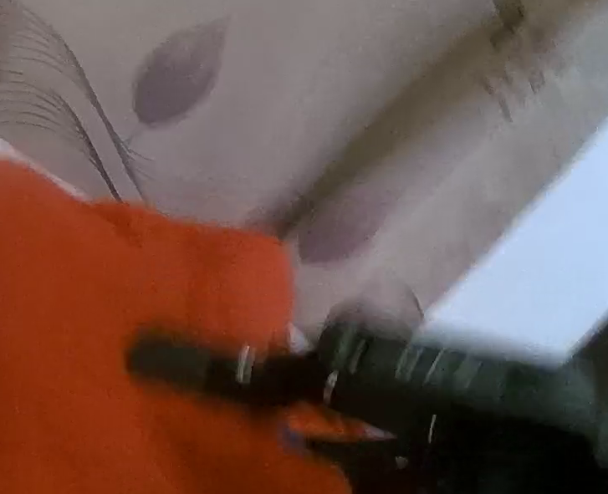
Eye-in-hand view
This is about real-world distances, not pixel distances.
Input: How long would a straight line from point (x=228, y=220) to point (x=454, y=103) be?
Output: 0.195 m
Input: Would point (x=452, y=419) be more than 0.28 m from the camera in this shot? Yes or no?
Output: no
Input: For this image, determine the depth of point (x=454, y=103).
Output: 0.462 m
Input: Can you tell me whether point (x=228, y=220) or point (x=308, y=19) is closer to the camera?
Output: point (x=308, y=19)
Input: Give me the range from the camera to point (x=193, y=133).
Output: 0.432 m
Input: So how far away from us is point (x=242, y=100) in this picture?
Output: 0.432 m
